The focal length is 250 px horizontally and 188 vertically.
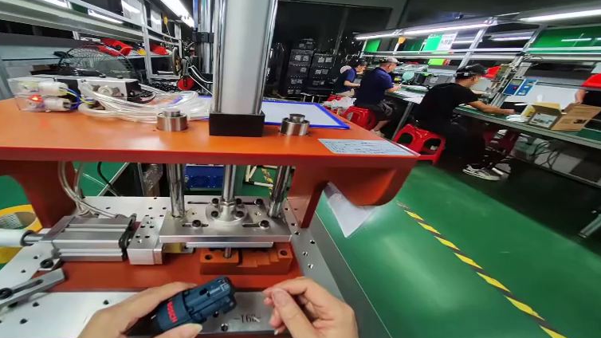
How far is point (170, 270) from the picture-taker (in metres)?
0.325

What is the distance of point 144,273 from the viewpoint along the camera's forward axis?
12.22 inches

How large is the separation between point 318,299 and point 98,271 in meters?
0.271

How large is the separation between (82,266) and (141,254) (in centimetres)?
8.6

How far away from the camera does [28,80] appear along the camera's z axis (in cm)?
18.9

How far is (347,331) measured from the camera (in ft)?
0.870

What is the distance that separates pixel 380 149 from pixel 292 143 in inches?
3.11

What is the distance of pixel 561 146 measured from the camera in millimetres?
3324

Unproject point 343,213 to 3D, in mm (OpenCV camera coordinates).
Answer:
(51, 73, 347)

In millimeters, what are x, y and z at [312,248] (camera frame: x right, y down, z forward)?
(16, 166, 433)

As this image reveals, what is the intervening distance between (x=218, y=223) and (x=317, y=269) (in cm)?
18.3

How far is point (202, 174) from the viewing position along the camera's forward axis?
1.500m

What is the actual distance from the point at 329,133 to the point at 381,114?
3.368m

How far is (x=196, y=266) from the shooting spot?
1.108 feet

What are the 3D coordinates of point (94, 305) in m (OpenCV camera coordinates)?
(-0.238, 0.213, 0.266)

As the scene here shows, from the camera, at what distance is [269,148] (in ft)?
0.845

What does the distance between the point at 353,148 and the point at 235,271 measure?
0.837 ft

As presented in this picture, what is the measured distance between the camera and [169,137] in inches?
8.65
